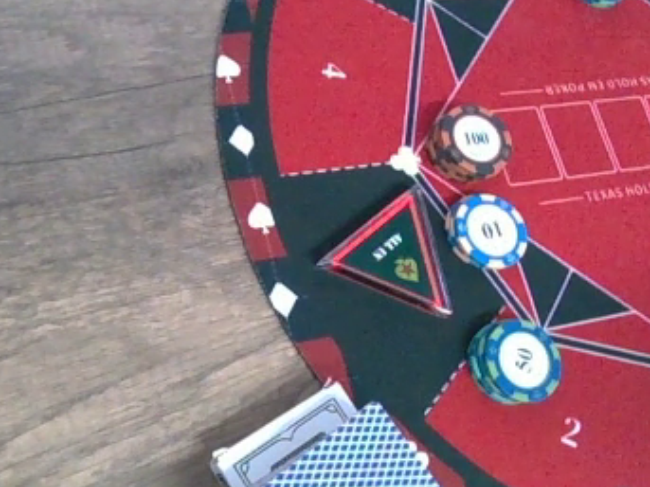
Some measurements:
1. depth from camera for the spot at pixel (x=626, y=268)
roughly 41.9 centimetres
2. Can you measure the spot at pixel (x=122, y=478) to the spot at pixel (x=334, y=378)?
roughly 10.5 centimetres
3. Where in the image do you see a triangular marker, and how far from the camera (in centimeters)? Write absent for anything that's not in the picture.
(x=395, y=256), 37.3 centimetres
